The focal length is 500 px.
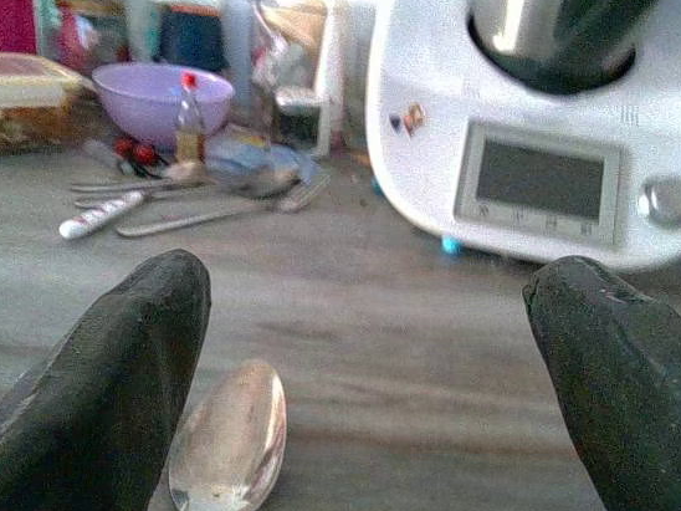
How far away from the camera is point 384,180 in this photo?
1.246 feet

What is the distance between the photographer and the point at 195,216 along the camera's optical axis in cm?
38.2

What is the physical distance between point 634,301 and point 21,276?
29.7cm

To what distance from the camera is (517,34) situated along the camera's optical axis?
40.6 cm

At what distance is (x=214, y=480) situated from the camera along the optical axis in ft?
0.58

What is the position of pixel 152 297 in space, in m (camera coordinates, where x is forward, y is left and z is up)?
(0.075, 0.029, -0.006)

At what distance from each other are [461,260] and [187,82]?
28.2 cm

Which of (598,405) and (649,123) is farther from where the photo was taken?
(649,123)

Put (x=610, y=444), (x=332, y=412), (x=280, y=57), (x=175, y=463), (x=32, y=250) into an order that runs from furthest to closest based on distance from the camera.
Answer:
(x=280, y=57)
(x=32, y=250)
(x=332, y=412)
(x=175, y=463)
(x=610, y=444)

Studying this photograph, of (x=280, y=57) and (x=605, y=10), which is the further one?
(x=280, y=57)

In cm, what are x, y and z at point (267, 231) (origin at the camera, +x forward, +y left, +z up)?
(37.7, 5.5, 1.8)

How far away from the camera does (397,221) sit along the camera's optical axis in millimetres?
432

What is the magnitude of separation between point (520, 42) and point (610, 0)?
0.228ft

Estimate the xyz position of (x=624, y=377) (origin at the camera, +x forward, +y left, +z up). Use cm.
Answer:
(6.9, -3.9, -1.7)

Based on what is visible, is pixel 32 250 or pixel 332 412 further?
pixel 32 250

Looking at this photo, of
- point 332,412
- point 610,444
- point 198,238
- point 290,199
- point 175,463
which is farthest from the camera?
point 290,199

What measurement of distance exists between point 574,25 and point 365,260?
9.35 inches

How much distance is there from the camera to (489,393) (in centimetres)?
24.6

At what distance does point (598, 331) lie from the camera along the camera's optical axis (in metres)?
0.08

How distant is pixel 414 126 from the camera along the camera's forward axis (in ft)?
1.28

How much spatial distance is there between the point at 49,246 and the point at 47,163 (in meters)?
0.17

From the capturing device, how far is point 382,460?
7.87 inches
